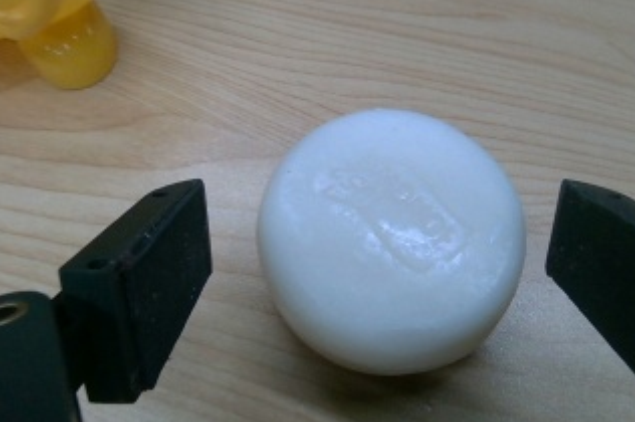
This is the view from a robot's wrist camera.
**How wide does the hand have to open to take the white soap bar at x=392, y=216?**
61 millimeters

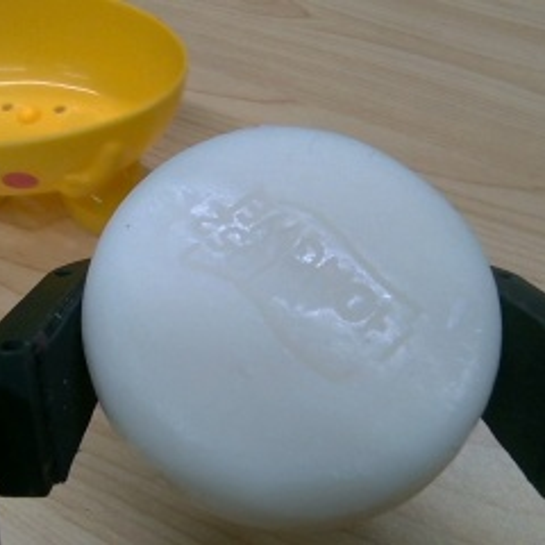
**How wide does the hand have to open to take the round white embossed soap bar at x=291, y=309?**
60 millimeters

